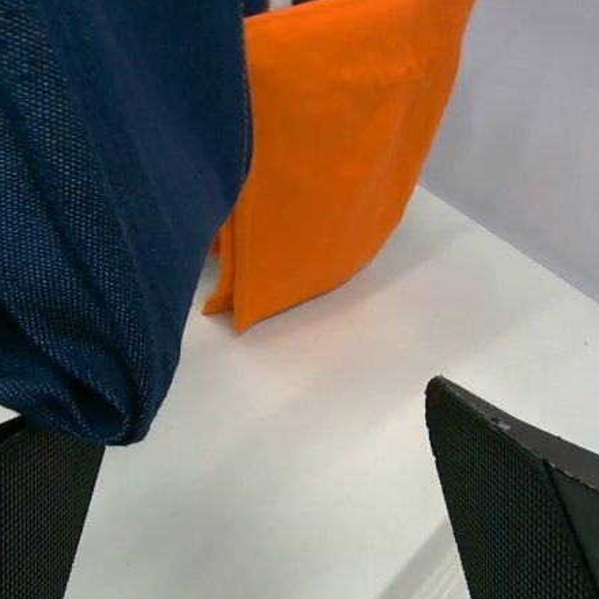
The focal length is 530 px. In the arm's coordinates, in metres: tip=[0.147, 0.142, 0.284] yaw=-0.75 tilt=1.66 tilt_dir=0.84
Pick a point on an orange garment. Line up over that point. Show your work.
Orange garment: pixel (352, 71)
Going straight down, the gripper lands: below the picture
Error right in the picture ≈ 0.062 m
Error up in the picture ≈ 0.311 m
Picture right, in the arm's axes = (cos(yaw), sin(yaw)) = (cos(-0.75), sin(-0.75)) = (0.732, -0.682)
Picture up, in the arm's axes = (-sin(yaw), cos(yaw)) = (0.682, 0.732)
Move = error right × picture right + error up × picture up = 0.062 × (0.732, -0.682) + 0.311 × (0.682, 0.732) = (0.257, 0.185) m
New position = tip + move = (0.147, 0.142) + (0.257, 0.185) = (0.404, 0.327) m
Distance to move = √(0.257² + 0.185²) = 0.317 m
Lined up to begin with (within 0.02 m)? 0.317 ≥ 0.02, so no
